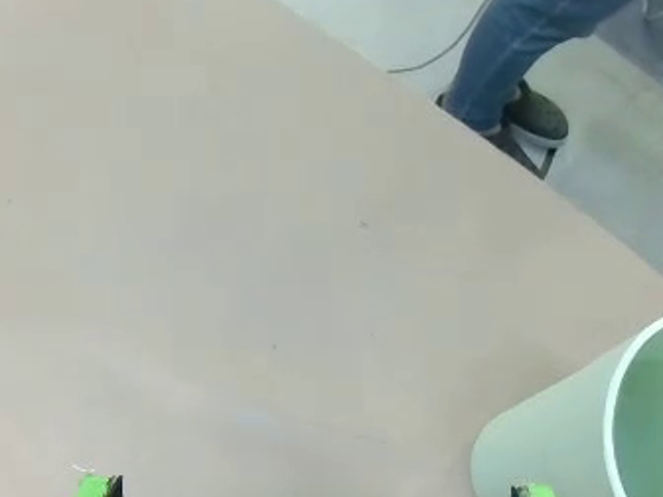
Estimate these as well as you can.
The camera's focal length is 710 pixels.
[request] What's the range from the camera to the spot at [630, 36] (centimeters)?
[reply] The camera is 173.6 cm from the spot at [630, 36].
[request] Checking: how far is the spot at [626, 306] from my camera right now (centimeters)?
[reply] Around 42.0 cm.
[request] Tell me how far it is between the spot at [508, 371] and the spot at [626, 306]. Report lengths in centimeters.
[reply] Just about 9.6 cm.
[request] Please tell me the depth of the spot at [508, 371] as seen from the camera. Report lengths in centimeters.
[reply] Roughly 39.1 cm from the viewpoint.
[request] Find the real distance, not the image one, between the spot at [330, 314] and the spot at [549, 105]. Report lengths in centimeters.
[reply] approx 126.5 cm
[request] How far does the camera sit from the spot at [549, 105] (centimeters)?
[reply] Its depth is about 150.0 cm.
[request] Estimate how far the spot at [626, 48] lies from the spot at [630, 36] in the physical scene. Report lengths in centimeters.
[reply] roughly 5.0 cm
[request] Find the distance between the spot at [626, 48] and the camera. Report lengths in centimeters.
[reply] About 171.8 cm from the camera.
